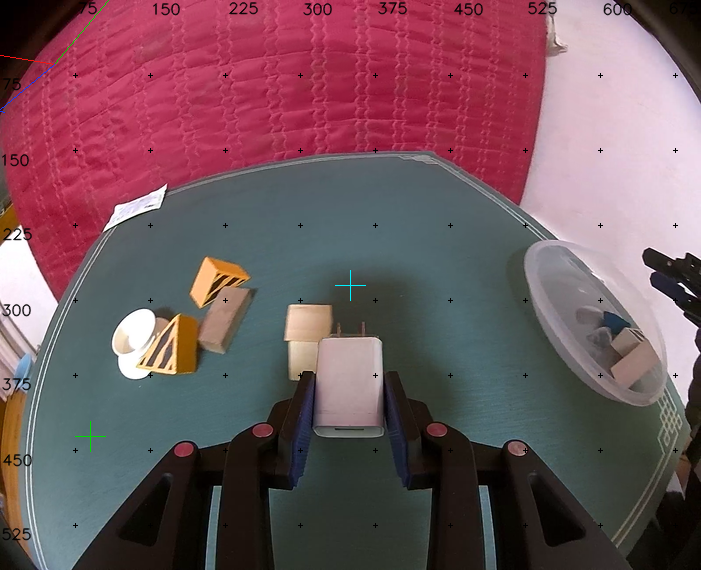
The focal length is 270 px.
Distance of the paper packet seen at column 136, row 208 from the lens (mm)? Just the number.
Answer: 388
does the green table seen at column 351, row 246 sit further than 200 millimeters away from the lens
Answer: Yes
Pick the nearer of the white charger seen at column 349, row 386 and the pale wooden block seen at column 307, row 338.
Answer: white charger
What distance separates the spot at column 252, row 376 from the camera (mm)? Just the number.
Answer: 178
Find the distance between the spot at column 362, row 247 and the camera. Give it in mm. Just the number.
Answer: 285
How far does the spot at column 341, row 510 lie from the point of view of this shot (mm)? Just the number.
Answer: 120
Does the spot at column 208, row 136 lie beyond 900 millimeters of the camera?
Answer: No
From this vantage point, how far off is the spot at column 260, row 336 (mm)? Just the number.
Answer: 202
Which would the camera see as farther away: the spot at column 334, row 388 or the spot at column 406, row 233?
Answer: spot at column 406, row 233
